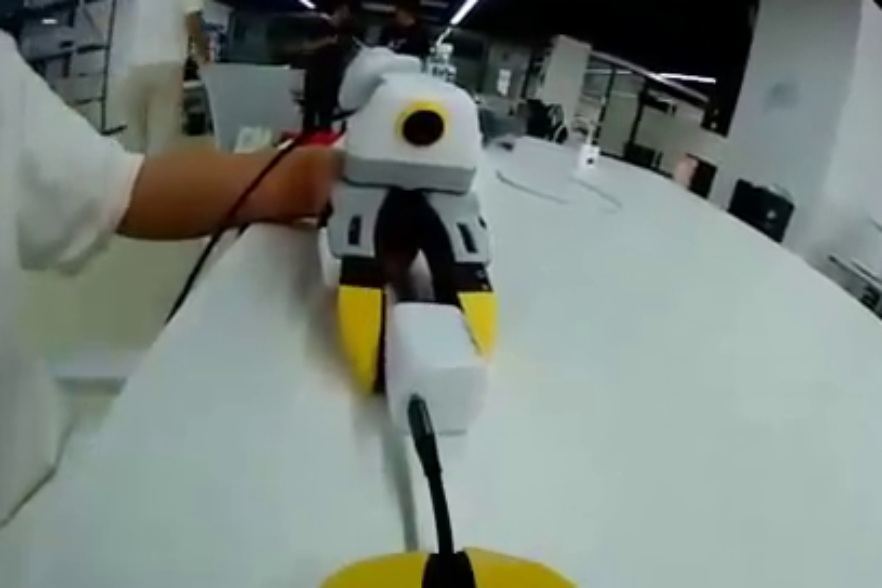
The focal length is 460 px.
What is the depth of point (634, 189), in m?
0.969
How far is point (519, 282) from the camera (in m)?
0.340
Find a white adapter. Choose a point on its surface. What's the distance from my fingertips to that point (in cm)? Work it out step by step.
Where the fingertips would meet: pixel (484, 543), depth ≈ 12.8 cm
White adapter: pixel (433, 362), depth ≈ 16.9 cm
Forward = object depth - fingertip depth = 16.9 - 12.8 = 4.1 cm
Right of the fingertips ≈ -1.6 cm
Down from the fingertips ≈ -5.3 cm
Distance = √(forward² + right² + down²) = √(4.1² + (-1.6)² + (-5.3)²) = 6.9 cm
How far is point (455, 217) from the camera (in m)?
0.255
